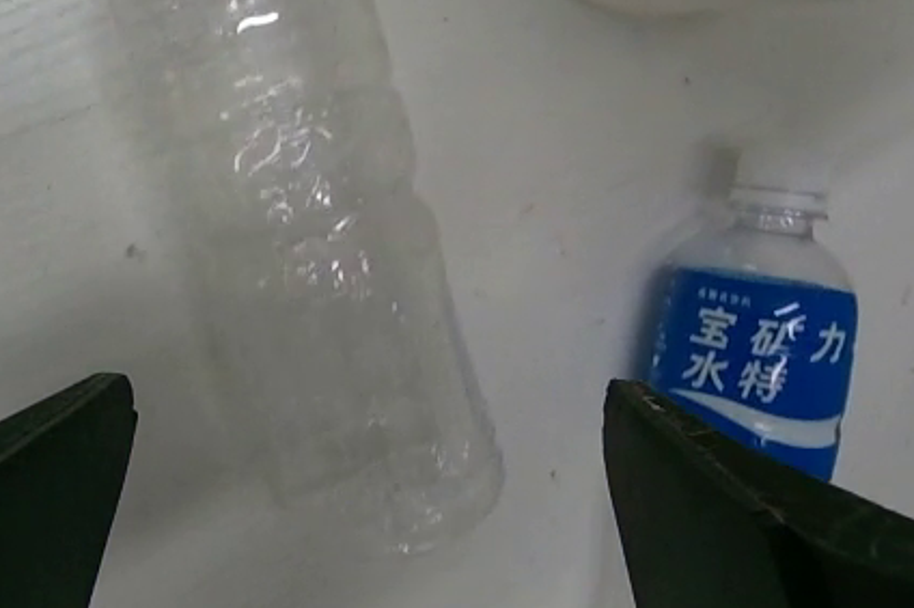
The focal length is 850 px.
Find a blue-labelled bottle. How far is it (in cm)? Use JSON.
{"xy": [751, 335], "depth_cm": 27.0}
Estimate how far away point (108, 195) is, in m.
0.236
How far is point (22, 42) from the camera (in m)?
0.220
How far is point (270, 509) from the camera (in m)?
0.272
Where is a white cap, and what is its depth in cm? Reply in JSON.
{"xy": [781, 175], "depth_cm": 27.8}
